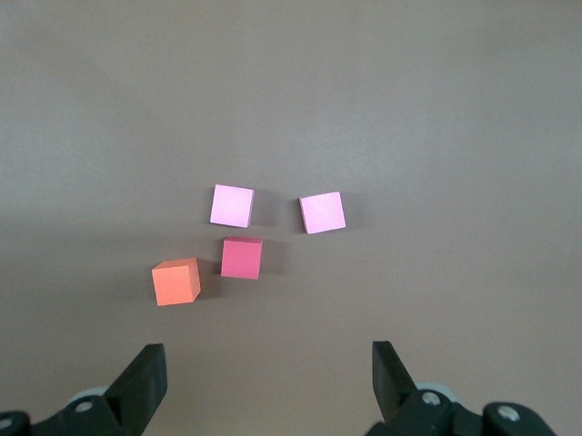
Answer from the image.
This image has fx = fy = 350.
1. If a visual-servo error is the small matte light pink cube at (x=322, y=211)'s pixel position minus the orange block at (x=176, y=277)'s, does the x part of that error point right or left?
right
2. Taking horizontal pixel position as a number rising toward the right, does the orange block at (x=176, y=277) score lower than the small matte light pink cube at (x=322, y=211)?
yes
